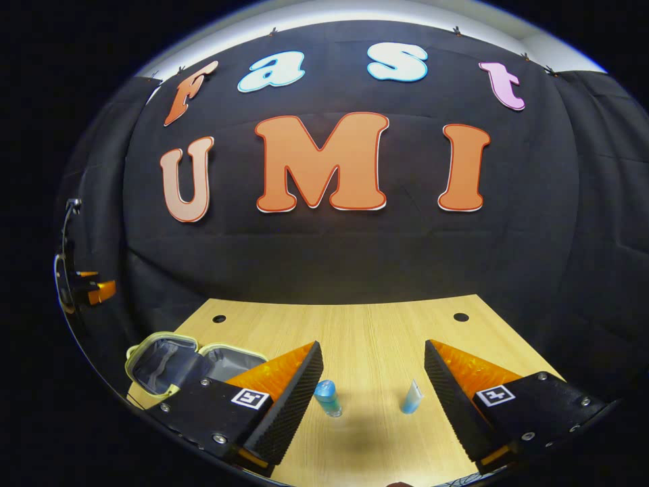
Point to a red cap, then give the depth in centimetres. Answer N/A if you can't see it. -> N/A
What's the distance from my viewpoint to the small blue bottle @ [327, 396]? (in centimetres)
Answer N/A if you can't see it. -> 26.2 centimetres.
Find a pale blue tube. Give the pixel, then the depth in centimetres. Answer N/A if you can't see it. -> [412, 398], 26.9 centimetres
